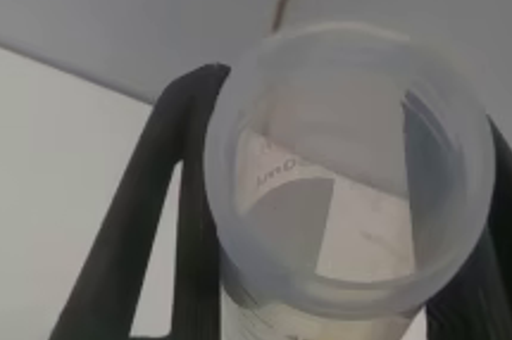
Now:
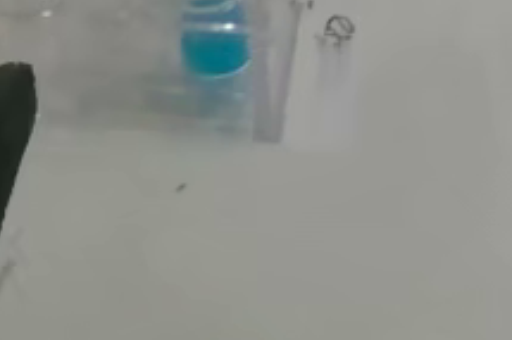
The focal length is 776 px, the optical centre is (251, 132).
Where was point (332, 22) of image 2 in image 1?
out of view
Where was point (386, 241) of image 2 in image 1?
out of view
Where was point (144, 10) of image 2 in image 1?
out of view
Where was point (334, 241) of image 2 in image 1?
out of view
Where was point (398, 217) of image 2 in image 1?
out of view
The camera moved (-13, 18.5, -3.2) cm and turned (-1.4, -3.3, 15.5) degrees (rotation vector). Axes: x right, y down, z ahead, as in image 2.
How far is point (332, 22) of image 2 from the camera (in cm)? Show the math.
In image 1: out of view, so can't triangulate
Depth ≈ 37.0 cm
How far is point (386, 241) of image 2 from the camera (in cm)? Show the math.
In image 1: out of view, so can't triangulate
Depth ≈ 30.2 cm
